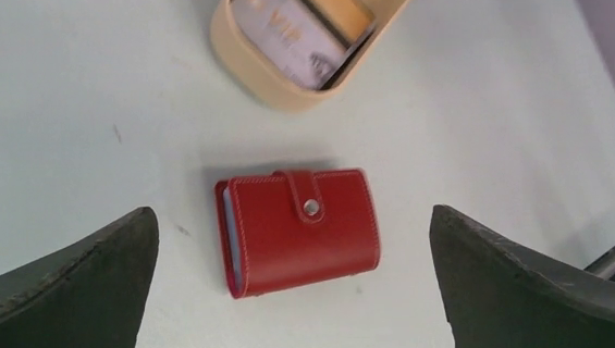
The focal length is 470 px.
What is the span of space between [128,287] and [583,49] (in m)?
0.658

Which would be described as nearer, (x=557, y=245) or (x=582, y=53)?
(x=557, y=245)

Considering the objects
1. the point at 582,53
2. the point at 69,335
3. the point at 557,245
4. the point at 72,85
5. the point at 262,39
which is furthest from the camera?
the point at 582,53

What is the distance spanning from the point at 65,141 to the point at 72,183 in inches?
0.97

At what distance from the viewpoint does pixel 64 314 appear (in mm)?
89

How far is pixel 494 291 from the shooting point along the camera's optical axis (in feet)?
0.336

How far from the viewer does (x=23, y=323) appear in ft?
0.249

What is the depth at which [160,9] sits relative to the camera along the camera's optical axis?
0.316m

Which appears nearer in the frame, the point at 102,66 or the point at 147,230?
the point at 147,230

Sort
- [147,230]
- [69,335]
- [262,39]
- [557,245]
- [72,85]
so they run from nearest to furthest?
[69,335], [147,230], [72,85], [262,39], [557,245]

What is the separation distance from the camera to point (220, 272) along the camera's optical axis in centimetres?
29.2

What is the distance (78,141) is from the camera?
10.57 inches

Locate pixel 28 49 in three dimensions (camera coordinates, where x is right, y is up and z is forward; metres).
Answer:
(-0.163, 0.073, 0.267)

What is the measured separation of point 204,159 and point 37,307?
0.229 m

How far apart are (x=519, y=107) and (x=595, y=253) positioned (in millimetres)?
176

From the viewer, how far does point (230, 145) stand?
0.317 meters

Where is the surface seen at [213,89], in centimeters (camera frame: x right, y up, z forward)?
(-6.5, 5.9, 32.2)

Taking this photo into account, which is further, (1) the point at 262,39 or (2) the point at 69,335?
(1) the point at 262,39

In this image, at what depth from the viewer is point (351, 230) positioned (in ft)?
1.029

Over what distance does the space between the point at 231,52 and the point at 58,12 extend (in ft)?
0.354

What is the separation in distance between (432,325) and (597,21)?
563mm

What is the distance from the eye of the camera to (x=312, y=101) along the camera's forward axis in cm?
31.9

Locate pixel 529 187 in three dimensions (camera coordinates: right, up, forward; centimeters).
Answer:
(22.3, -1.3, 47.3)
